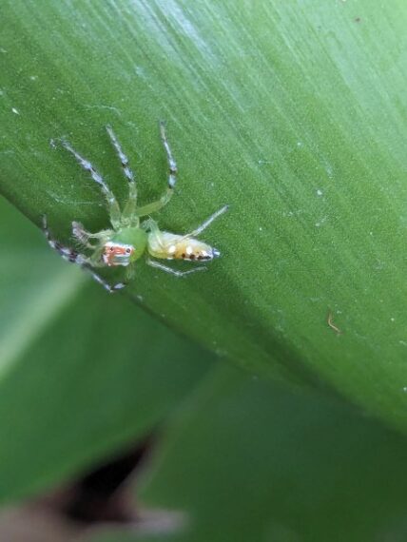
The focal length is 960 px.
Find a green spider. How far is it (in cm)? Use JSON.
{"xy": [133, 229], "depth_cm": 8.8}
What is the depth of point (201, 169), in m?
0.076
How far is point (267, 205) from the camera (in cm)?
7.8
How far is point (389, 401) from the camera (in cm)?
8.8
